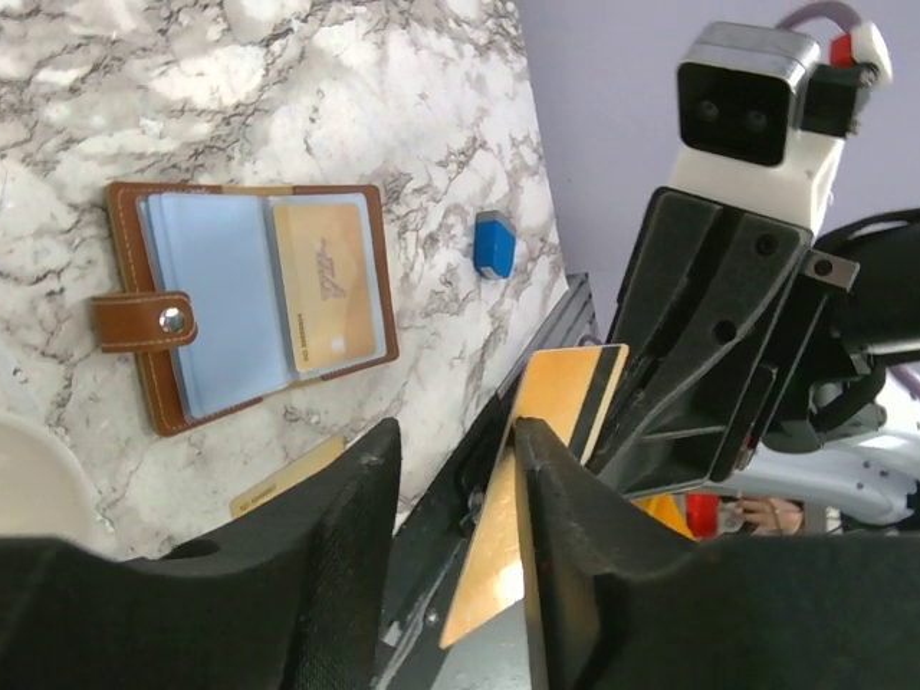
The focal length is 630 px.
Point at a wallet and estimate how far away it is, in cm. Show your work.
Pixel: (250, 312)
Edge pixels: (228, 188), (254, 403)
Apparent size = √((254 − 228)² + (403 − 188)²) = 217 px
Actual size ≈ 10.0 cm
Distance from the camera = focal length × actual size ÷ apparent size = 630 × 10.0 ÷ 217 = 29.0 cm
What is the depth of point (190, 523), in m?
0.27
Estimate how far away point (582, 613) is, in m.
0.07
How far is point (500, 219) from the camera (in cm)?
54.4
